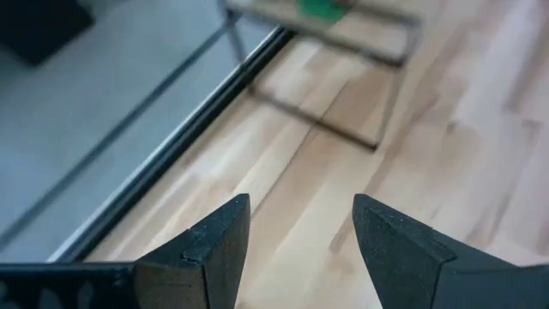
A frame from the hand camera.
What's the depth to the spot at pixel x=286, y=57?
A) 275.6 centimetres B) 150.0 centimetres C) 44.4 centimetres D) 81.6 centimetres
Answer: C
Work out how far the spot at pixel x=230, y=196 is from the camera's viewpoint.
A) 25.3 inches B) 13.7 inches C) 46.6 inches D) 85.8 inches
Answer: B
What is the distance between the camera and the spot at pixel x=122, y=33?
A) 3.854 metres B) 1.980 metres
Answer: B
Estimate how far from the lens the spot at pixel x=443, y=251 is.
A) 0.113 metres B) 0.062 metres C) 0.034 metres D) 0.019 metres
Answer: B
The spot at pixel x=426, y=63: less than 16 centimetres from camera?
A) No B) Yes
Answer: A
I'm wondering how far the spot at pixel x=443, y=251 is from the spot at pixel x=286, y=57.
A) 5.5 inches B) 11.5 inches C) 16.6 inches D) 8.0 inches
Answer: C
